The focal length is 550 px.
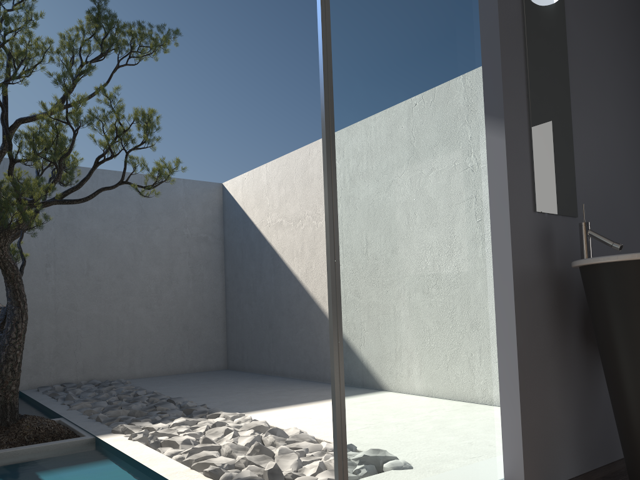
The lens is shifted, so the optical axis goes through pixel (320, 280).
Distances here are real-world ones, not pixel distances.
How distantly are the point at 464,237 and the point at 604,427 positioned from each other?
49.5 inches

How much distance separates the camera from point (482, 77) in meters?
2.51

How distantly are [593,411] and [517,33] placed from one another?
5.93 feet

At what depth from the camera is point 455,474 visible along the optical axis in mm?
2229

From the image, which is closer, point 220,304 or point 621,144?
point 621,144

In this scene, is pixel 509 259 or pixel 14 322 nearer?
pixel 509 259

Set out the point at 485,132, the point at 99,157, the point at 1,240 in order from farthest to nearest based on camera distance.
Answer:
the point at 1,240 > the point at 99,157 > the point at 485,132

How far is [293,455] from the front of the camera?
9.64 feet

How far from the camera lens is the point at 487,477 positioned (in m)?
2.34

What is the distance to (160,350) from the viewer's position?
752 cm

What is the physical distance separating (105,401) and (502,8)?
462 cm

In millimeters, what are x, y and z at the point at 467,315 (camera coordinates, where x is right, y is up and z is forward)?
(622, -149, 2336)

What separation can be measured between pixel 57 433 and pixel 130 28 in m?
2.87

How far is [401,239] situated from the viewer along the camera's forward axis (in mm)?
2133

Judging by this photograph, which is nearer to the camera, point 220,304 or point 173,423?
point 173,423

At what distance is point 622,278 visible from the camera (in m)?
2.10

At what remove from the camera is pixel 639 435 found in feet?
7.05

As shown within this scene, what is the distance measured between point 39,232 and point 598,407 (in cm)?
635

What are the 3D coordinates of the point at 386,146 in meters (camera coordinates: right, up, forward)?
(0.25, 0.51, 2.12)

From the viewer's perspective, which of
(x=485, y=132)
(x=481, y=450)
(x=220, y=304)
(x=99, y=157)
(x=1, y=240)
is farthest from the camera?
(x=220, y=304)

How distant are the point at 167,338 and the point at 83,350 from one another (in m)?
1.09

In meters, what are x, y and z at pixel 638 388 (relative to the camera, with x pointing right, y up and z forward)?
(1.22, -0.42, 2.12)

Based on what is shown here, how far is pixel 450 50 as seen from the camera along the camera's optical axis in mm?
2388
